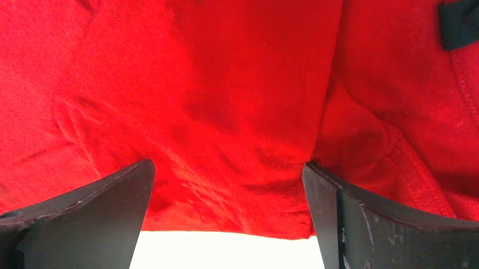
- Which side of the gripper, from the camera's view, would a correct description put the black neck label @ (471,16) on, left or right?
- right
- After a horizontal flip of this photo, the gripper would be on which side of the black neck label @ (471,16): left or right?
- right
